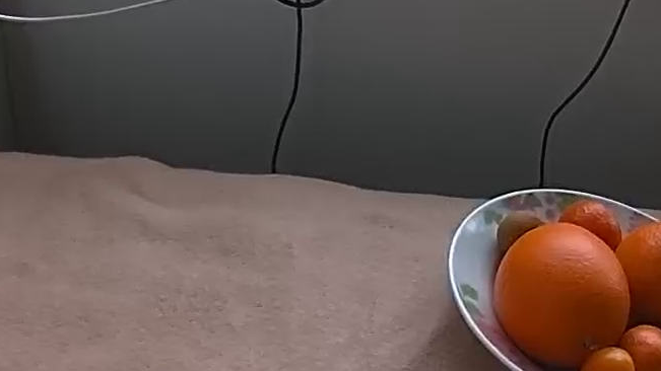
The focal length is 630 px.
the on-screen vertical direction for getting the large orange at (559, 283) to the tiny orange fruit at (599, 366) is down
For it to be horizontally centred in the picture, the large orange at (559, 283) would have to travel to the left.
